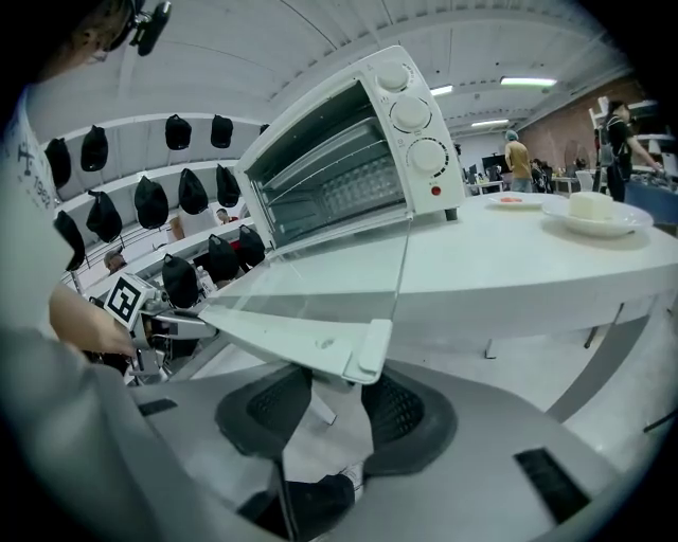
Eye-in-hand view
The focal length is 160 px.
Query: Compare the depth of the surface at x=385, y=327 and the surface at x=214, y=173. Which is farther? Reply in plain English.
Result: In this photo, of the surface at x=385, y=327 and the surface at x=214, y=173, the more distant one is the surface at x=214, y=173.
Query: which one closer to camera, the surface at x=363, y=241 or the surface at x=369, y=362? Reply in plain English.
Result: Of the two, the surface at x=363, y=241 and the surface at x=369, y=362, the one nearest the camera is the surface at x=369, y=362.
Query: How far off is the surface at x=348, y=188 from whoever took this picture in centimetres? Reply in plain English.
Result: Relative to the camera, the surface at x=348, y=188 sits at a depth of 46.1 cm.
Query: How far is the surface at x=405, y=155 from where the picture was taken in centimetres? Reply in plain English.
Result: The camera is separated from the surface at x=405, y=155 by 16.7 cm.
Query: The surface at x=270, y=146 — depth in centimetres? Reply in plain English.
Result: The surface at x=270, y=146 lies at roughly 25.8 cm from the camera.
